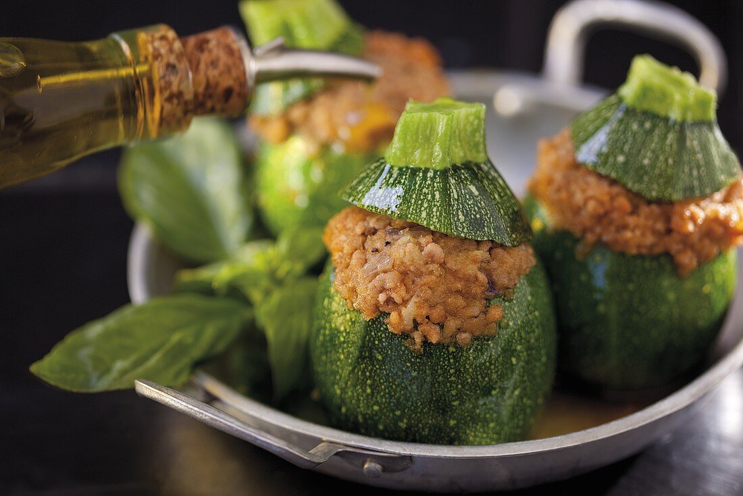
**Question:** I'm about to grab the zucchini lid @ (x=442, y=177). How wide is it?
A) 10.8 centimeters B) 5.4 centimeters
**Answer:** B

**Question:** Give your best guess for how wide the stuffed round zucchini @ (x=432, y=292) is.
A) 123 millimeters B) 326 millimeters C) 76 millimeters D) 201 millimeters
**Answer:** C

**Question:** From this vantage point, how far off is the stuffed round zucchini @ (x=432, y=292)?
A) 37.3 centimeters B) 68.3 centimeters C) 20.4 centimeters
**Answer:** A

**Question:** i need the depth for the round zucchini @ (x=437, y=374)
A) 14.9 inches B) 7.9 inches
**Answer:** A

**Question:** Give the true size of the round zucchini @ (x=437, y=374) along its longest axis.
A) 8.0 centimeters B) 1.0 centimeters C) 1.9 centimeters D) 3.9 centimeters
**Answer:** A

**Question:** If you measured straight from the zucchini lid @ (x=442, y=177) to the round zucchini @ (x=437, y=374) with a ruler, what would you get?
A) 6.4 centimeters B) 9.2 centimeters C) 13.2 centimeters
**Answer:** A

